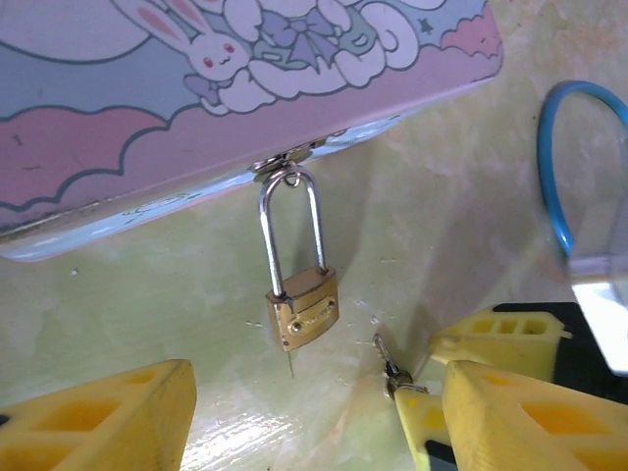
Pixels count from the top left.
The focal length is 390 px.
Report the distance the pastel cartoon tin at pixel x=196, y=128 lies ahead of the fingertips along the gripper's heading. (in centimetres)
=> 1.2cm
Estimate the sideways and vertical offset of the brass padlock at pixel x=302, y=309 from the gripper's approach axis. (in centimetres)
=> 0.6cm to the left, then 2.4cm down
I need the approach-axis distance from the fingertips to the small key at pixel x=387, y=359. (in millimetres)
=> 65mm
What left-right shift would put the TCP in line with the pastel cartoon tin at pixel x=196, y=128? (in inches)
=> 1.0in to the left
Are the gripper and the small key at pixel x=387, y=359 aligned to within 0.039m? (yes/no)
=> no
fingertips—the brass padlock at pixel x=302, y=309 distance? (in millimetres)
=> 52mm
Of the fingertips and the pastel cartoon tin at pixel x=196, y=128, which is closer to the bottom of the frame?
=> the fingertips
